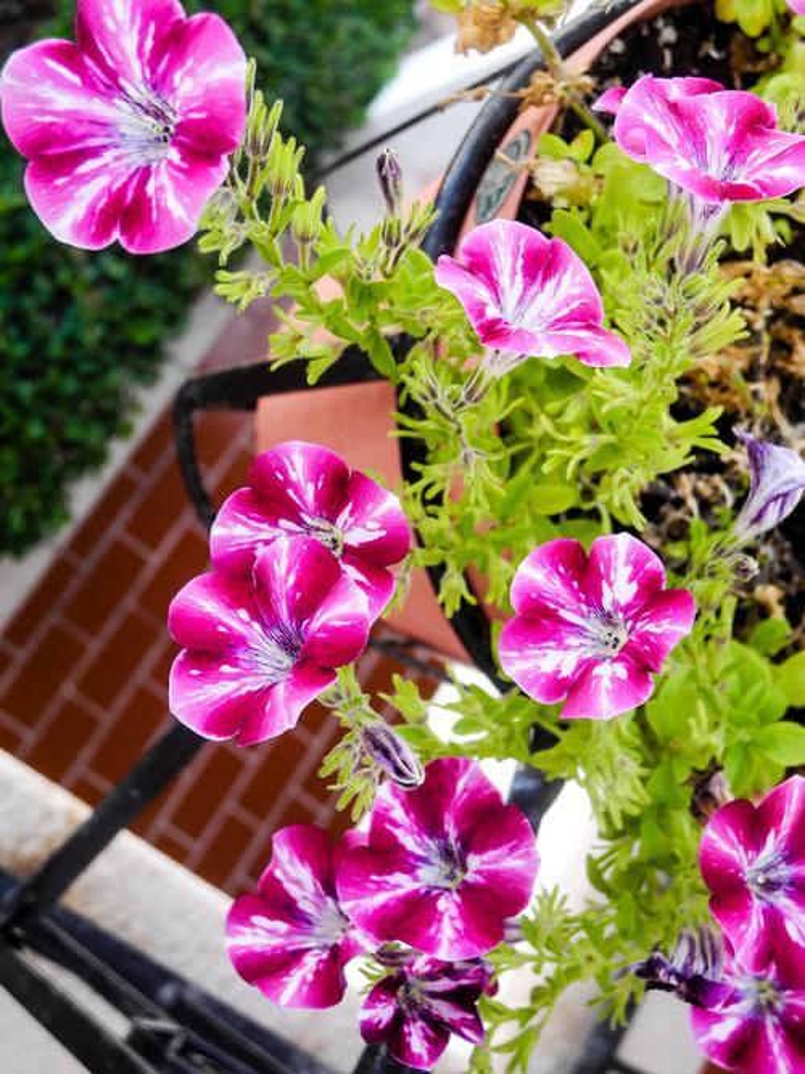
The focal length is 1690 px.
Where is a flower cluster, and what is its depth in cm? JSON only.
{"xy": [284, 593], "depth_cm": 49.8}
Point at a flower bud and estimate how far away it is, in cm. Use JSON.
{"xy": [390, 181], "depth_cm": 53.9}
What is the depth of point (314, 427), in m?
0.742
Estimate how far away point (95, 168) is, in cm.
48.7
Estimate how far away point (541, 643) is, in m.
0.528
